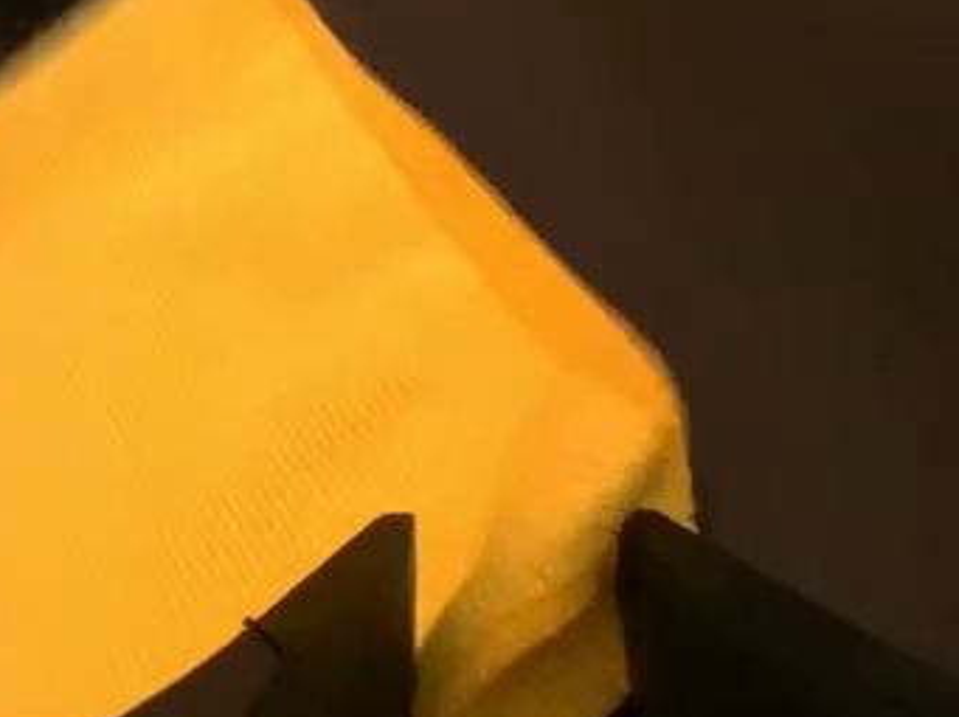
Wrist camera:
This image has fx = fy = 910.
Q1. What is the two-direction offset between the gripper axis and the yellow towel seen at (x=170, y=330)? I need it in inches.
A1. Left: 2.3 inches, up: 0.3 inches.

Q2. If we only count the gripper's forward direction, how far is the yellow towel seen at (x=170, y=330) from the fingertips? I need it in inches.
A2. Around 2.6 inches.

